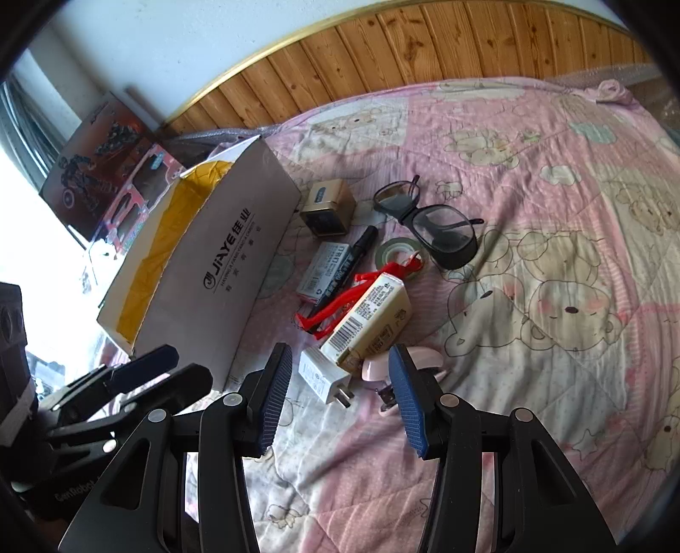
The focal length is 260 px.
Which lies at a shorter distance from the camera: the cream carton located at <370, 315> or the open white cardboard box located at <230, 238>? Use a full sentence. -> Of the open white cardboard box located at <230, 238> and the cream carton located at <370, 315>, the one nearer the lens is the cream carton.
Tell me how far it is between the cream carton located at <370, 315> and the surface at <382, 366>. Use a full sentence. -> The distance from the cream carton located at <370, 315> to the surface at <382, 366> is 4.0cm.
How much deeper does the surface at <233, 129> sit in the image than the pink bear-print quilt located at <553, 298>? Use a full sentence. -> Depth-wise, the surface at <233, 129> exceeds the pink bear-print quilt located at <553, 298> by 47.4cm.
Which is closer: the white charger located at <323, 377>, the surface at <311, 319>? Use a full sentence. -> Between the white charger located at <323, 377> and the surface at <311, 319>, the one closer to the camera is the white charger located at <323, 377>.
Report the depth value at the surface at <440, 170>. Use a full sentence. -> The distance from the camera to the surface at <440, 170> comes out to 30.0cm.
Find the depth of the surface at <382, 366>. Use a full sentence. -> The distance between the lens and the surface at <382, 366> is 18.3cm.
